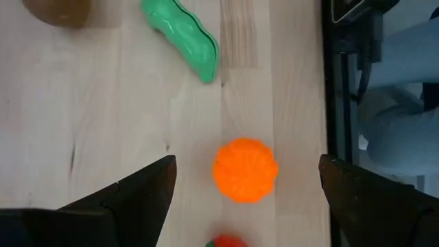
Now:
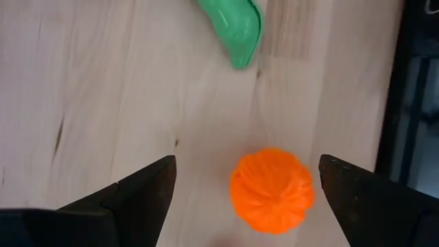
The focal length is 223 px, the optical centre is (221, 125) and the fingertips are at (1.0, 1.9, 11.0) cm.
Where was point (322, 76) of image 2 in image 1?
[271, 77]
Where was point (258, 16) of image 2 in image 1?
[212, 43]
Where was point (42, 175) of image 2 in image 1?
[62, 190]
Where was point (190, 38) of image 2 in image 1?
[165, 66]
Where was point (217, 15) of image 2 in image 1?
[182, 46]
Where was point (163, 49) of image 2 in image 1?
[146, 77]
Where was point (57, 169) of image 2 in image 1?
[74, 184]
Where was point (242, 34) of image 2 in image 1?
[203, 57]
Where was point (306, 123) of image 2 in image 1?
[265, 115]
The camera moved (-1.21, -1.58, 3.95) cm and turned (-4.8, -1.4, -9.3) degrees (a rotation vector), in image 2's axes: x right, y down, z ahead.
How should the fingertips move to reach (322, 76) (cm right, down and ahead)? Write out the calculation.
In image 1: (271, 77)
Lens distortion: small
With the camera's turn undone = (271, 77) rotated by (4.8, 1.4, 9.3) degrees = (287, 66)
Shift in x = 287 - 322 = -35 px
Pixels from centre = 287 - 221 = 66 px
Depth = (focal length * move right - pixels from centre * move ahead) / shift = (223 * (-1.21) - 66 * 3.95) / (-35) = (-269.83 - 260.7) / (-35) = -530.53 / (-35) = 15.2 cm
Right of the camera = (x - centre x) * depth / focal length = (322 - 221) * 15.2 / 223 = 6.9 cm
Down from the camera = (y - centre y) * depth / focal length = (76 - 125) * 15.2 / 223 = -3.3 cm
From the fingertips = (right, down, depth) - fingertips = (6.9, -3.3, 15.2) - (1.0, 1.9, 11.0) = (5.9, -5.2, 4.2) cm
Would the fingertips close on that exact spot? no
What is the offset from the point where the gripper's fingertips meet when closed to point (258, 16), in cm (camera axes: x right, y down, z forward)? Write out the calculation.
In image 1: (212, 43)
Lens distortion: small
With the camera's turn undone = (212, 43) rotated by (4.8, 1.4, 9.3) degrees = (233, 21)
Shift in x = 233 - 258 = -25 px
Pixels from centre = 233 - 221 = 12 px
Depth = (focal length * move right - pixels from centre * move ahead) / shift = (223 * (-1.21) - 12 * 3.95) / (-25) = (-269.83 - 47.4) / (-25) = -317.23 / (-25) = 12.7 cm
Right of the camera = (x - centre x) * depth / focal length = (258 - 221) * 12.7 / 223 = 2.1 cm
Down from the camera = (y - centre y) * depth / focal length = (16 - 125) * 12.7 / 223 = -6.2 cm
From the fingertips = (right, down, depth) - fingertips = (2.1, -6.2, 12.7) - (1.0, 1.9, 11.0) = (1.1, -8.1, 1.7) cm
Would the fingertips close on that exact spot? no
